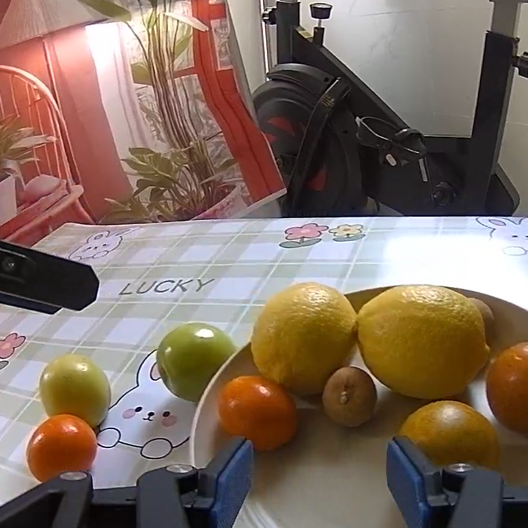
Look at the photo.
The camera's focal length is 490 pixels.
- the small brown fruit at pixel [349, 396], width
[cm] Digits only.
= 2.5
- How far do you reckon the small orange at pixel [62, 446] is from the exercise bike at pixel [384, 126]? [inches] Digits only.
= 32.3
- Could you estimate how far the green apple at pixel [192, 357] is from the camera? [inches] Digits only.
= 10.0
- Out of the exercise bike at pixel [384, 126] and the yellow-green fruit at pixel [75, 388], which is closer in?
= yellow-green fruit
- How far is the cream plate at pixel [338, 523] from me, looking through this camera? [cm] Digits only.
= 19.2
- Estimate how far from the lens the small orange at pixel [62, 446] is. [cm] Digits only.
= 22.1
